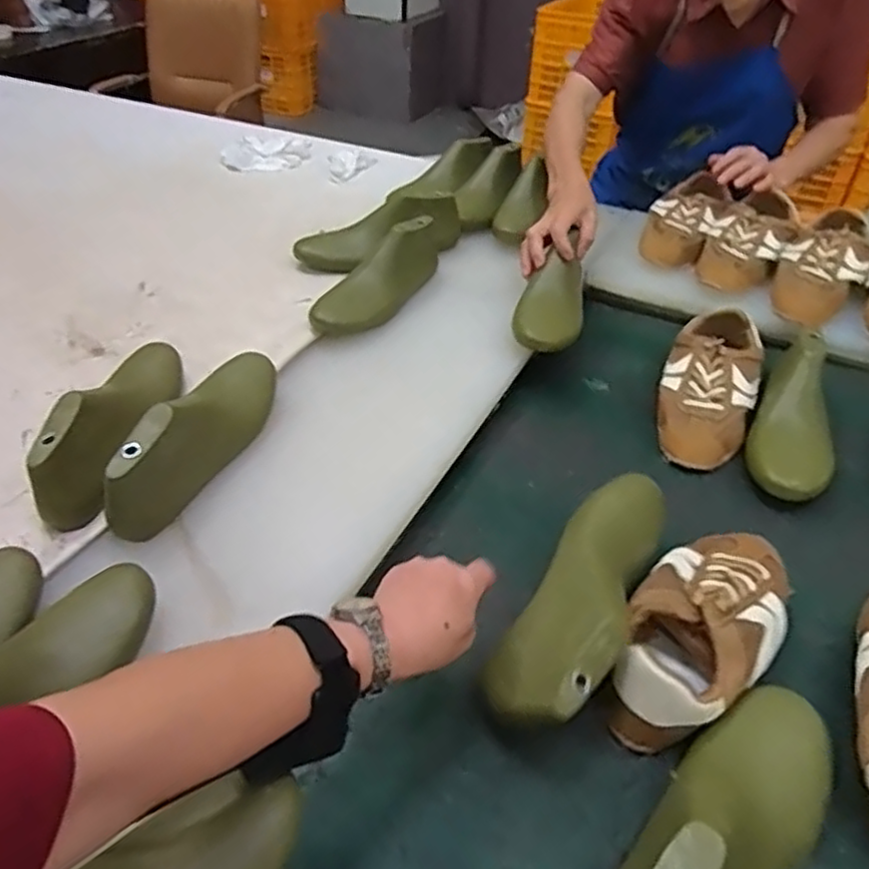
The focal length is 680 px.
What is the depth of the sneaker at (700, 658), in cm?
56.9
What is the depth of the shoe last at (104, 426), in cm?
70.1
